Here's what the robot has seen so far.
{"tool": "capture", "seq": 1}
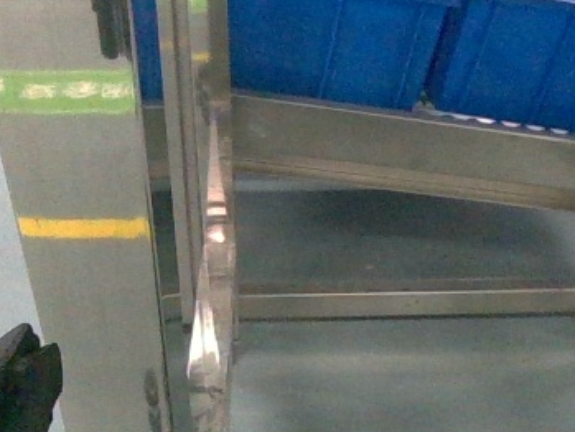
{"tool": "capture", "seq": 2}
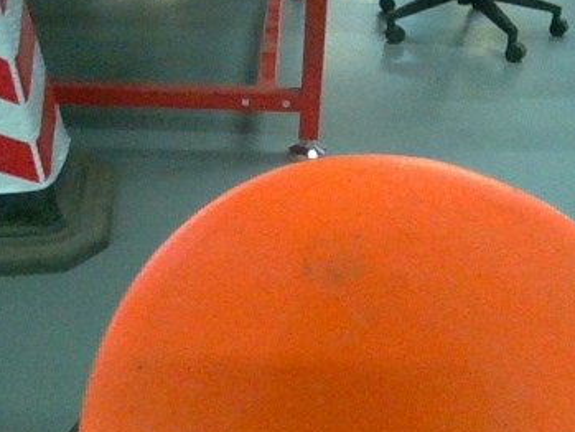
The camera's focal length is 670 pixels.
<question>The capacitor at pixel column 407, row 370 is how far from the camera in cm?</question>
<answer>Maybe 6.9 centimetres.</answer>
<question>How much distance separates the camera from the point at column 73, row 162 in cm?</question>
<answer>Depth: 122.8 centimetres.</answer>
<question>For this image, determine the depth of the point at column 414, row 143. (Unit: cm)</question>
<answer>Estimated at 148.4 centimetres.</answer>
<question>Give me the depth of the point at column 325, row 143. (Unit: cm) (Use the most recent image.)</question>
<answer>Estimated at 146.6 centimetres.</answer>
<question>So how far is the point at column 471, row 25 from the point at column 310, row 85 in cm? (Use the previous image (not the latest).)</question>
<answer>That's roughly 21.1 centimetres.</answer>
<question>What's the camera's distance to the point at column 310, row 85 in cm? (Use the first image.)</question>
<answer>Approximately 84.6 centimetres.</answer>
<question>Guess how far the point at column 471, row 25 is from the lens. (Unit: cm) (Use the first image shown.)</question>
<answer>The point at column 471, row 25 sits about 81.5 centimetres away.</answer>
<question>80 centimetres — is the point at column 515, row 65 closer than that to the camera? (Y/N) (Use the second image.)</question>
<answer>N.</answer>
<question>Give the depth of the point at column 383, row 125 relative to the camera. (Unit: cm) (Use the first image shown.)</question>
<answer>The point at column 383, row 125 sits about 83.6 centimetres away.</answer>
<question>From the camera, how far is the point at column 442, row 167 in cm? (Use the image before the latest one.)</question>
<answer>Approximately 87.3 centimetres.</answer>
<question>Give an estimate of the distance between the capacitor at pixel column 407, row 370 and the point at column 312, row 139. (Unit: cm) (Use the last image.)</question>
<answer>Close to 133.1 centimetres.</answer>
